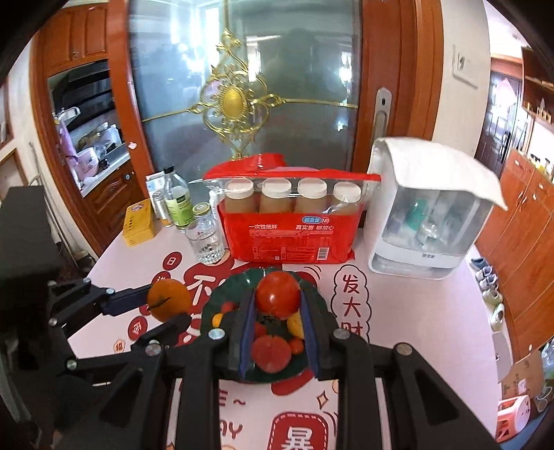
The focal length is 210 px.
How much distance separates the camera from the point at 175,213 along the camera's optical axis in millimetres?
533

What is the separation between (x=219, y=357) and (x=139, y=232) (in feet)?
1.999

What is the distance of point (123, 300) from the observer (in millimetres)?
133

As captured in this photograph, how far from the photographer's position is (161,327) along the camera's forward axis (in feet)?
0.415

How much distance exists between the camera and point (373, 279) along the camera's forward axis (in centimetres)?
44.5

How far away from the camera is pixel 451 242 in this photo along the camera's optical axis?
33.6 cm

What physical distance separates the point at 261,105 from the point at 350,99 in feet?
0.680

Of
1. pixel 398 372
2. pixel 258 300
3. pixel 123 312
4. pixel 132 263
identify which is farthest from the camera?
pixel 132 263

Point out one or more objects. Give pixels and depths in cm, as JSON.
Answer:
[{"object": "red tomato", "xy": [277, 294], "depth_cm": 10.9}, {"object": "plate", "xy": [215, 297], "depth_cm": 40.2}, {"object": "red apple", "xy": [271, 352], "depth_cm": 28.5}]

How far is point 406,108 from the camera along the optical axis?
338 millimetres

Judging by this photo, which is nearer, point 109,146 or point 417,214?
point 417,214

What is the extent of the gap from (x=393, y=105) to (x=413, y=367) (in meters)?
0.499

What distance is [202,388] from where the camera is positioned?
0.167ft

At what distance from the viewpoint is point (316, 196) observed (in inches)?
14.37

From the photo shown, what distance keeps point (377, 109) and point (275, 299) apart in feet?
1.530

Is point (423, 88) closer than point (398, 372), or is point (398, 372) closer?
point (398, 372)

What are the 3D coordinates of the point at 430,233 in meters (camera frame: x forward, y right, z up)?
(0.344, 0.305, 0.010)

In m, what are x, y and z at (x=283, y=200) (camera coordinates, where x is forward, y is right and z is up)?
(0.375, 0.010, 0.068)
